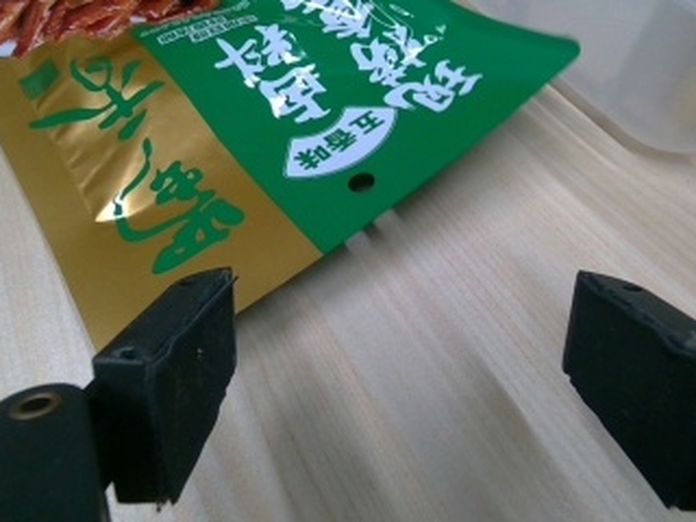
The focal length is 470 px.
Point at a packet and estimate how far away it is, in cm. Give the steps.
Position in the image: (218, 135)
Opposite edges: (22, 184), (569, 39)
Apparent span = √((569 - 22)² + (184 - 39)²) = 566 px
Actual span ≈ 18.8 cm
Depth = focal length × actual span / apparent span = 470 × 18.8 / 566 = 15.6 cm
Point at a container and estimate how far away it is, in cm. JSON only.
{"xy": [681, 75], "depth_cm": 13.2}
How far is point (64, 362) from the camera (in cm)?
12.4
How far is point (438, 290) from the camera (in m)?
0.135
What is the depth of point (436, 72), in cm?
16.8
